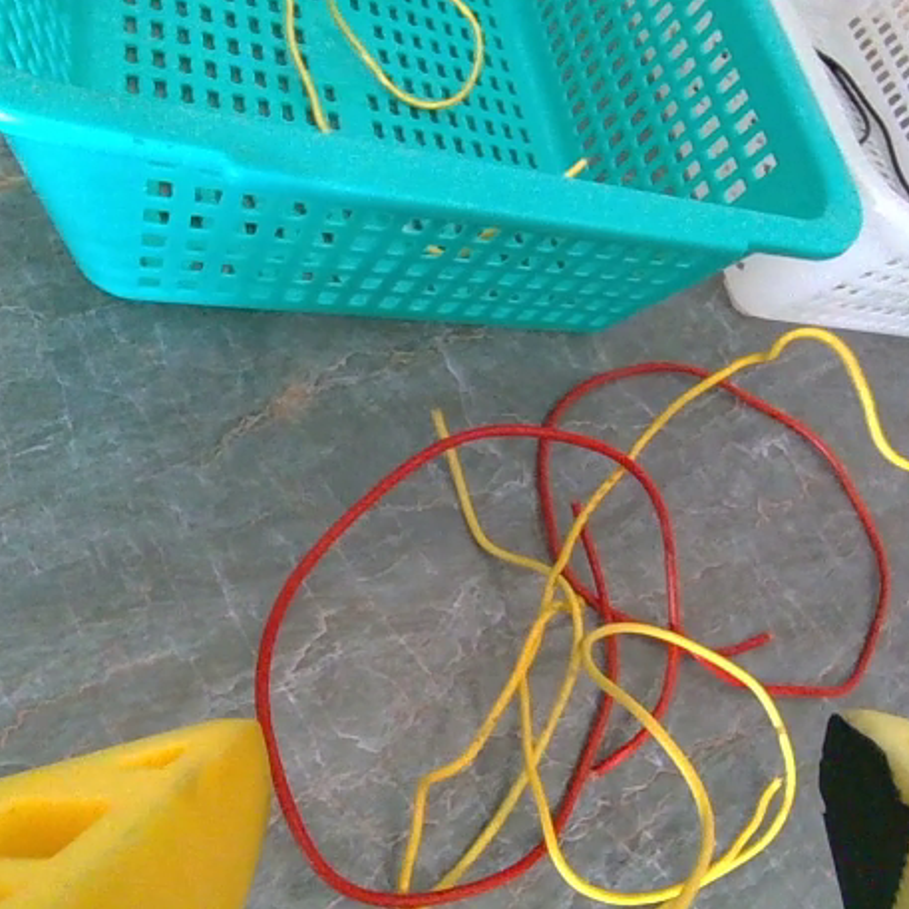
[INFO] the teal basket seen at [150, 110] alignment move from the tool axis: 3 inches to the left, 3 inches up
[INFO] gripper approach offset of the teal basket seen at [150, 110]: 4 inches
